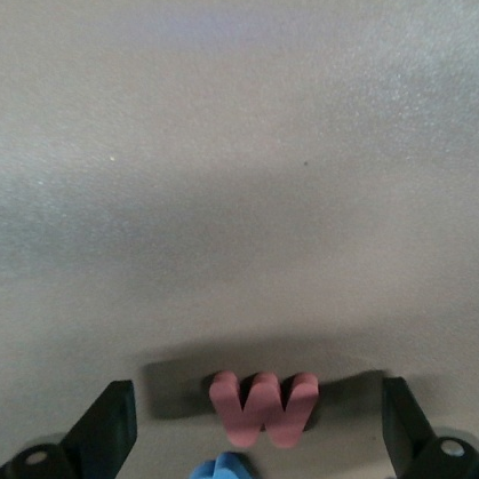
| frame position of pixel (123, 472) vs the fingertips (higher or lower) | lower |
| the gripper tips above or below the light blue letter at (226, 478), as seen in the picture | above |
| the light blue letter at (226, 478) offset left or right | left: 0.011 m |
